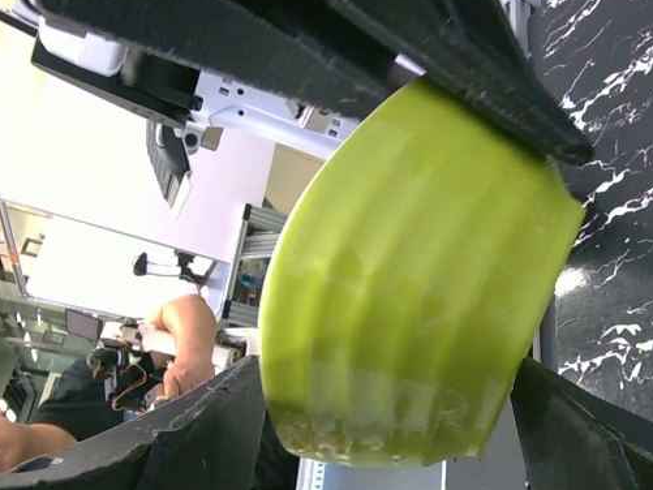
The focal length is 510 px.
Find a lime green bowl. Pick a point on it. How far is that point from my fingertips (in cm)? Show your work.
Where the fingertips would meet: pixel (386, 368), depth ≈ 14.9 cm
Lime green bowl: pixel (422, 249), depth ≈ 9.5 cm
Ahead = object depth − fingertip depth = 9.5 − 14.9 = -5.4 cm
Right of the fingertips ≈ 0.7 cm
Down from the fingertips ≈ -2.9 cm
Distance = √(ahead² + right² + down²) = √((-5.4)² + 0.7² + (-2.9)²) = 6.2 cm
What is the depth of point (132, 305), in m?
3.038
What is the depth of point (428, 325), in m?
0.096
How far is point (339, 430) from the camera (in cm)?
11.2
